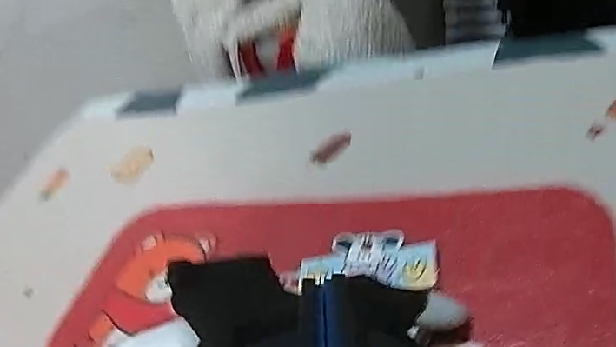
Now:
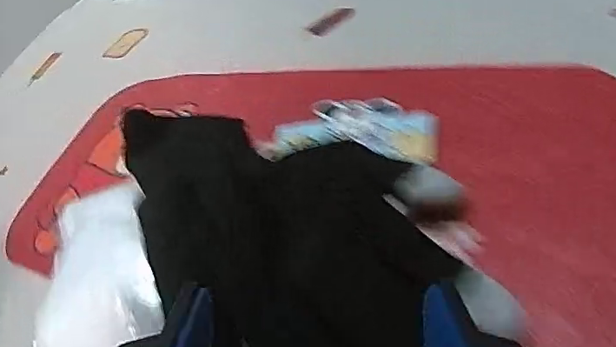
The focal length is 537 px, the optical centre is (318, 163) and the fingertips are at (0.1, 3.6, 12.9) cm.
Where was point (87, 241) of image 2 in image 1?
out of view
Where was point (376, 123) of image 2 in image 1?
[386, 255]
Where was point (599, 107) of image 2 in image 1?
[578, 221]
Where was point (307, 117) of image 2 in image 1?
[322, 251]
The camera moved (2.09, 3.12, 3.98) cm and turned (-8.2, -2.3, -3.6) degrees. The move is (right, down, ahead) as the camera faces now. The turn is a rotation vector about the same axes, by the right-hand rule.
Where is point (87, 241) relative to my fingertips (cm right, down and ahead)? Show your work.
In image 1: out of view, so can't triangulate
Depth: about 19.9 cm
Right of the camera: about -9.2 cm
Down from the camera: about 3.1 cm
Offset = (right, down, depth) - fingertips = (-9.2, 3.1, 19.9) - (0.1, 3.6, 12.9) = (-9.3, -0.5, 7.0) cm
Between the fingers? no
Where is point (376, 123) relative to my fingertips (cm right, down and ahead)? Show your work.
In image 1: (386, 255)
Lens distortion: small
Without the rotation = (386, 255) rotated by (8.2, 2.3, 3.6) degrees = (403, 182)
Disparity in y = 182 - 123 = 59 px
Pixels from centre = 182 - 163 = 19 px
Depth = (focal length * move down - pixels from centre * move ahead) / disparity = (537 * 3.12 - 19 * 3.98) / 59 = (1675.44 - 75.62) / 59 = 1599.82 / 59 = 27.1 cm
Right of the camera = (x - centre x) * depth / focal length = (376 - 318) * 27.1 / 537 = 2.9 cm
Down from the camera = (y - centre y) * depth / focal length = (123 - 163) * 27.1 / 537 = -2.0 cm
Offset = (right, down, depth) - fingertips = (2.9, -2.0, 27.1) - (0.1, 3.6, 12.9) = (2.8, -5.6, 14.2) cm
Between the fingers? no
